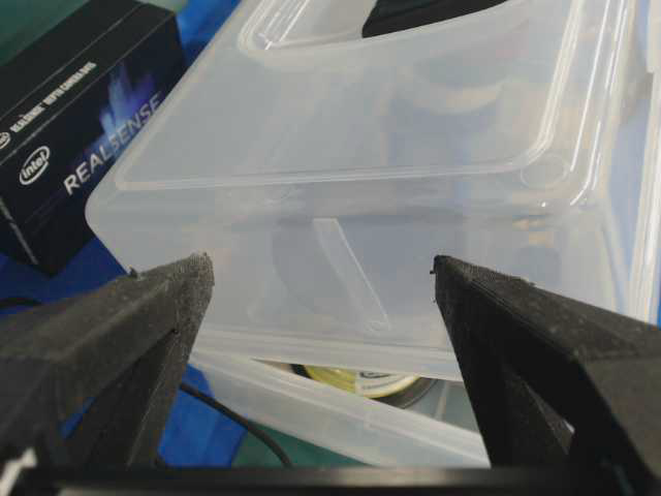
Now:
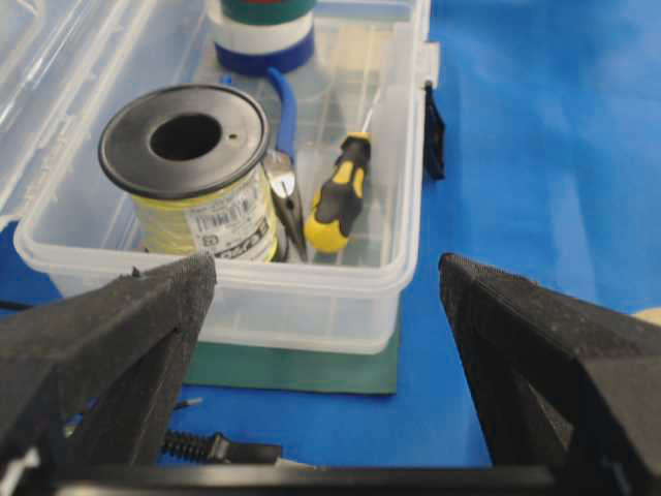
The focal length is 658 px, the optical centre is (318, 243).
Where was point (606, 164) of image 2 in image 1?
out of view
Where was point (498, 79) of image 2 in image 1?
out of view
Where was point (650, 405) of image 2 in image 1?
on the gripper
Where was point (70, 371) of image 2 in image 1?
on the gripper
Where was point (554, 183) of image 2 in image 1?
out of view
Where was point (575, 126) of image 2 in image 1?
out of view
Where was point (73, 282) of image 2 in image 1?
[223, 379]
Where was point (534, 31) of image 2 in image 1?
out of view
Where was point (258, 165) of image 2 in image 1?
hidden
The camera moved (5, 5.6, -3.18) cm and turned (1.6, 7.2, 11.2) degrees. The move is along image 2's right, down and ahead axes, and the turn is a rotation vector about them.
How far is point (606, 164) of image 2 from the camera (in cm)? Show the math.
Same point in image 1: out of view, so can't triangulate
Depth by eye ≈ 40.8 cm
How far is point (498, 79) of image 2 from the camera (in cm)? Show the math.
Same point in image 1: out of view, so can't triangulate
Depth by eye ≈ 46.5 cm
